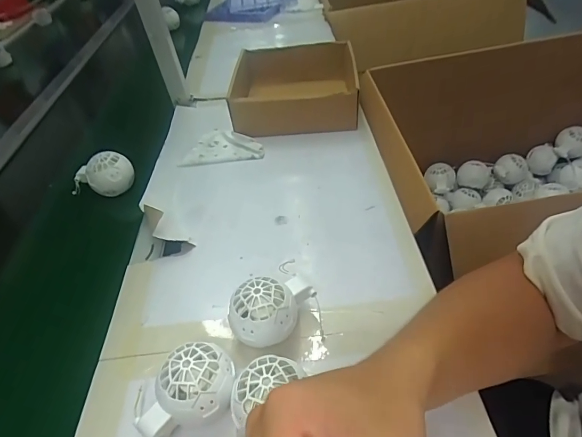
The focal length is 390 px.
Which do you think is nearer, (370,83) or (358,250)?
(358,250)

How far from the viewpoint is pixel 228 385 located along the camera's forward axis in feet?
1.011

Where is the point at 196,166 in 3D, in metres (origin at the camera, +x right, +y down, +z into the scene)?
(-0.141, -0.078, 0.584)

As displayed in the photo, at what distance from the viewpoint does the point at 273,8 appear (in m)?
1.076

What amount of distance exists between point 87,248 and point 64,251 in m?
0.044

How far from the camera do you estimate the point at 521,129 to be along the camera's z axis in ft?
2.545

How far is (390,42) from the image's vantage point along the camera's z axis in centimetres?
94.4

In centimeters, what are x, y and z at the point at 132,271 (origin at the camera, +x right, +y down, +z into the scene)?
(-18.1, 6.1, 44.6)

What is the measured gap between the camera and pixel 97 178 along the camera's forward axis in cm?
54.8

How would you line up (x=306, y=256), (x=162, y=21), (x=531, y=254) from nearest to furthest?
(x=531, y=254), (x=306, y=256), (x=162, y=21)

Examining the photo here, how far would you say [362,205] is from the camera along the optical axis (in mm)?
488

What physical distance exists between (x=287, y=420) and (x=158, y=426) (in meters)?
0.177

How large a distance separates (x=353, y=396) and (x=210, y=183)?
0.407 metres

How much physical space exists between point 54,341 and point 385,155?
695mm

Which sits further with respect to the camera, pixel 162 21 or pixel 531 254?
pixel 162 21

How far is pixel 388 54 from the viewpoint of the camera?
1.001m

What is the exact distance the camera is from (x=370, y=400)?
0.188m

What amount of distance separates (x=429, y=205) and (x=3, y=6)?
1.715 meters

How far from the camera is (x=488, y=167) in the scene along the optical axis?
0.818 metres

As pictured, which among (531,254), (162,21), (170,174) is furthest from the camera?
(162,21)

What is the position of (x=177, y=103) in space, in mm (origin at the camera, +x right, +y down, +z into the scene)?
(-207, -209, 710)

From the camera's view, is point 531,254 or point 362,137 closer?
point 531,254

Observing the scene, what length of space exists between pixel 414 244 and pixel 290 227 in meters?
0.147
